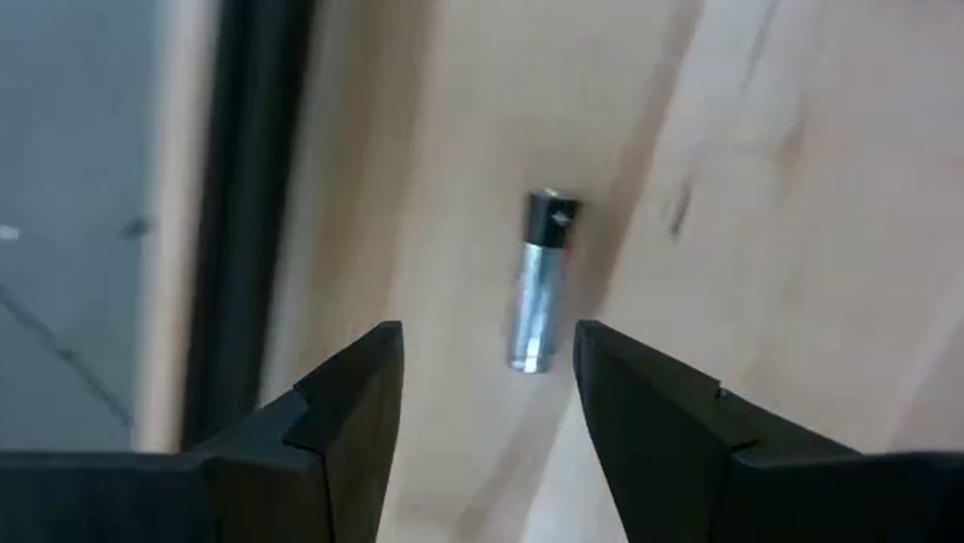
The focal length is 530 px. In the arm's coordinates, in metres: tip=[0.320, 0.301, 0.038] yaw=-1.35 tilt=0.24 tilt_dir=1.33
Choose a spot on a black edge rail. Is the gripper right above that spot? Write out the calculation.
Black edge rail: pixel (253, 203)
Where the gripper would land: (516, 293)
Offset right in the picture: about -0.071 m
Offset up in the picture: about 0.024 m
Picture right, in the arm's axes = (cos(yaw), sin(yaw)) = (cos(-1.35), sin(-1.35)) = (0.219, -0.976)
Picture up, in the arm's axes = (-sin(yaw), cos(yaw)) = (0.976, 0.219)
Move = offset right * picture right + offset up * picture up = -0.071 * (0.219, -0.976) + 0.024 * (0.976, 0.219) = (0.008, 0.075) m
Target = tip + move = (0.320, 0.301) + (0.008, 0.075) = (0.328, 0.376) m
Length of the move = sqrt(0.008^2 + 0.075^2) = 0.075 m
Lined up (within 0.02 m)? 0.075 >= 0.02, so no
